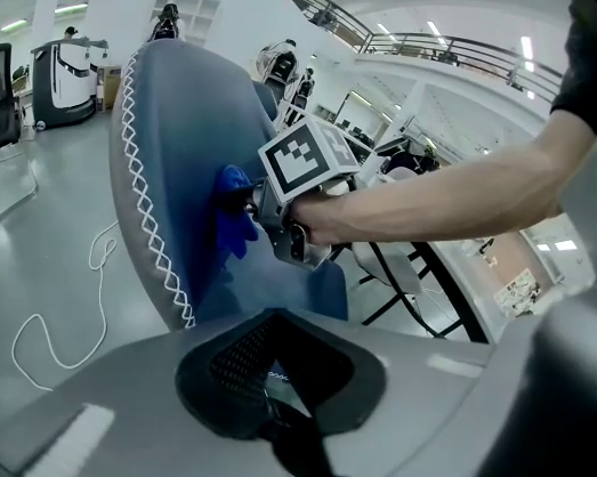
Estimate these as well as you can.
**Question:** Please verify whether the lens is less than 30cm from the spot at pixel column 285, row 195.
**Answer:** yes

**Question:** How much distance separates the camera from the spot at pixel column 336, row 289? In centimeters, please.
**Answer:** The spot at pixel column 336, row 289 sits about 54.4cm away.

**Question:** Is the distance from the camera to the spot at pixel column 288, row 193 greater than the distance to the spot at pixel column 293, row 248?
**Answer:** no

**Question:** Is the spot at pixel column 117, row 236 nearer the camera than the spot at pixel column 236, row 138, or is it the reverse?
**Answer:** the spot at pixel column 236, row 138

